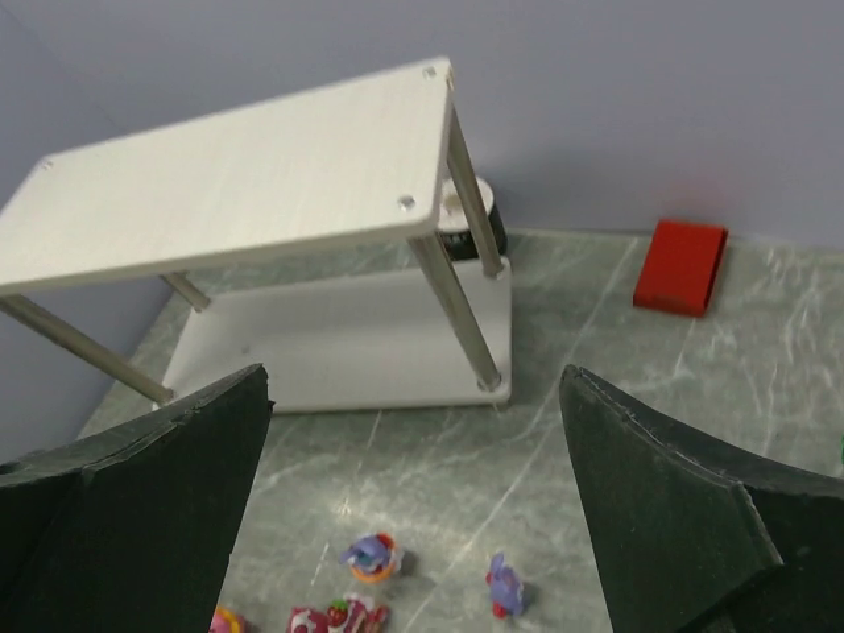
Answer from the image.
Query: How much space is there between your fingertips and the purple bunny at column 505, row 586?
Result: Distance is 40.9 cm.
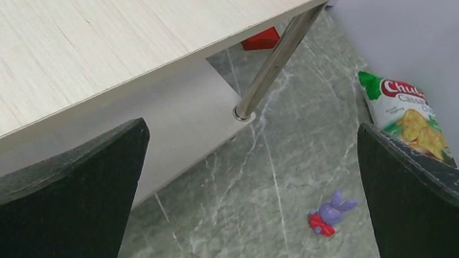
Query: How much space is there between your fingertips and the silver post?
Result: Distance is 31.2 cm.
